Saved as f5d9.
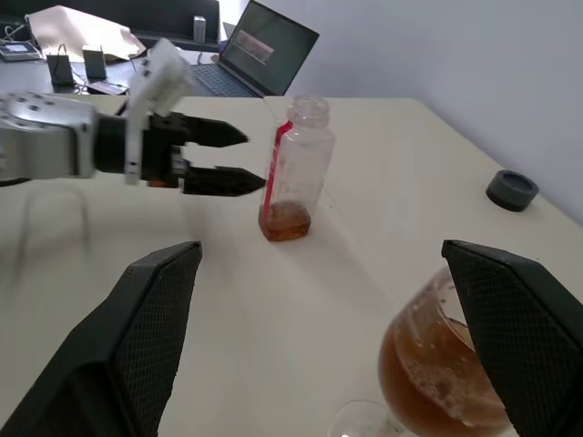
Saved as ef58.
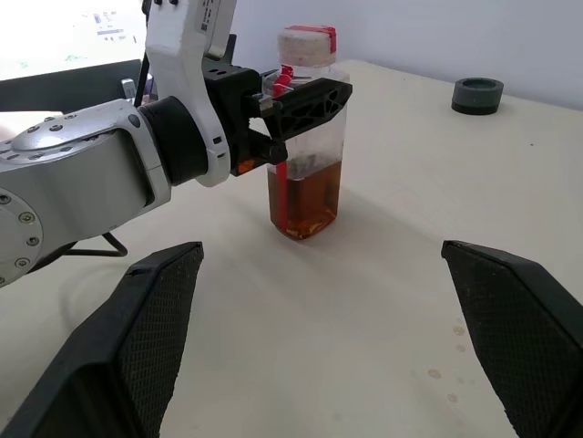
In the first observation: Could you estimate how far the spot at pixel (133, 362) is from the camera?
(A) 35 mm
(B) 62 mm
B
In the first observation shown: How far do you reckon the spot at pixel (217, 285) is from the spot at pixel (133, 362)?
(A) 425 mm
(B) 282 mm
B
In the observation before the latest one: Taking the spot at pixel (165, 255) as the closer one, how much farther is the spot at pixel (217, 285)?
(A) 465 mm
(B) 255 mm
B
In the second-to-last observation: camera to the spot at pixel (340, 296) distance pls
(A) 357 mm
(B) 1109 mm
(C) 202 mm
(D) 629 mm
A
